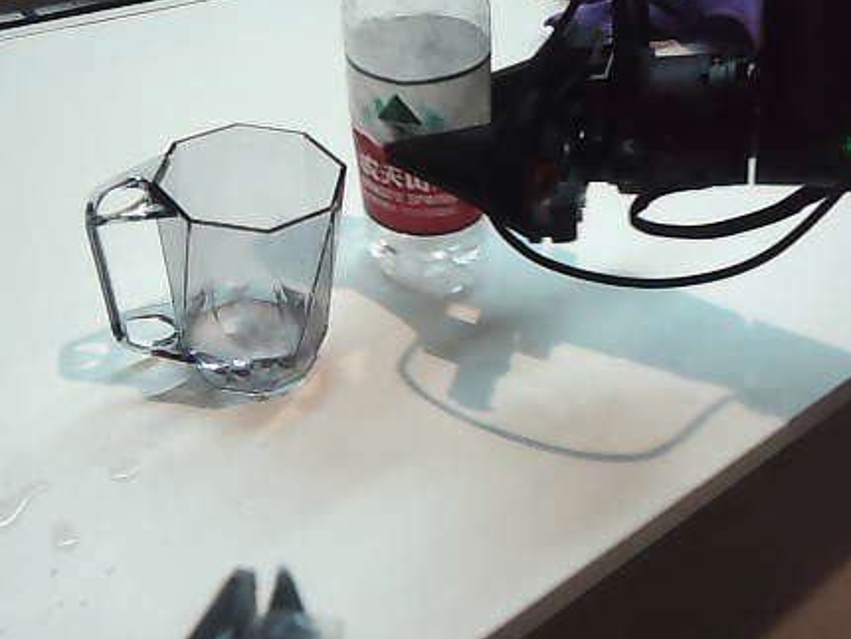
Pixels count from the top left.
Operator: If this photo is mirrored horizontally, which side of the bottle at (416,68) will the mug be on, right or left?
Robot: Right.
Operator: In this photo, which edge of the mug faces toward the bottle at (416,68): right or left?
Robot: Right.
